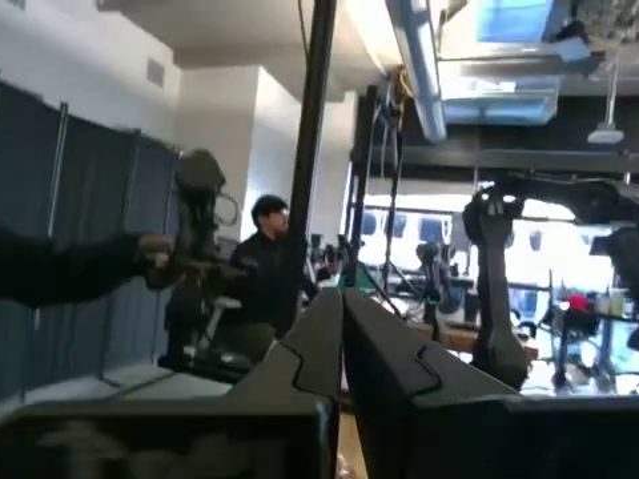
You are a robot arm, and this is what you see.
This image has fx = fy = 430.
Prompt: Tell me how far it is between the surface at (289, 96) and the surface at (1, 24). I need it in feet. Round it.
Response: 8 ft

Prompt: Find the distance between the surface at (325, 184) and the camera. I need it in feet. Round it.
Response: 14 ft

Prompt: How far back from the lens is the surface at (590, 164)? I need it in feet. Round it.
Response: 13 ft

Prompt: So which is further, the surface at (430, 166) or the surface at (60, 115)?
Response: the surface at (430, 166)

